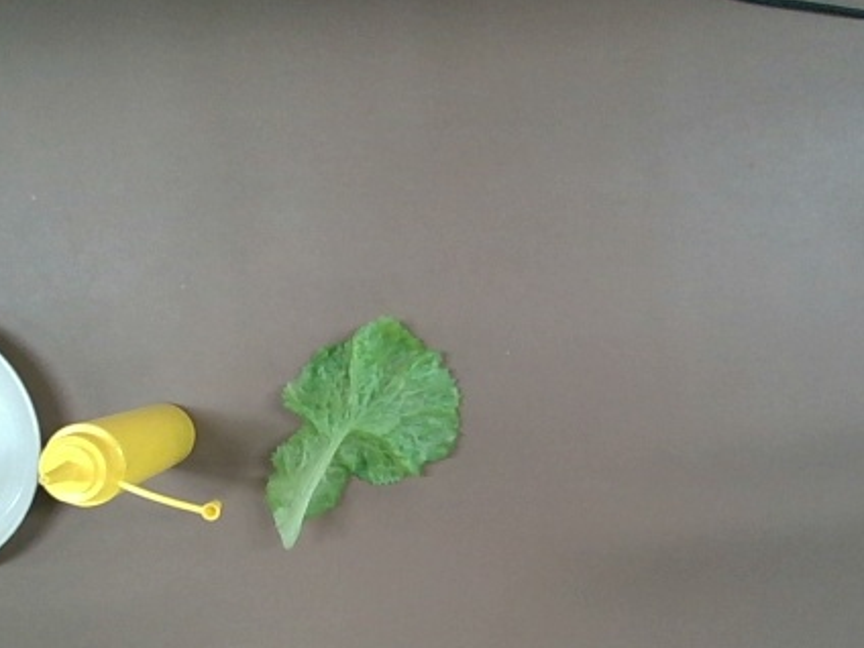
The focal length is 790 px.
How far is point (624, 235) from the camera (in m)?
0.563
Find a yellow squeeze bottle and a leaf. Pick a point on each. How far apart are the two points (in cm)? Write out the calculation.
Yellow squeeze bottle: pixel (100, 459), depth ≈ 43.6 cm
Leaf: pixel (375, 398), depth ≈ 56.0 cm
Offset across the image ≈ 14.8 cm
Depth offset = 56.0 - 43.6 = 12.4 cm
Total distance = sqrt(offset across the image^2 + depth offset^2) = sqrt(14.8^2 + 12.4^2) = 19.3 cm
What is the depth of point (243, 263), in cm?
56.8
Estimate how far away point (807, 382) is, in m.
0.573
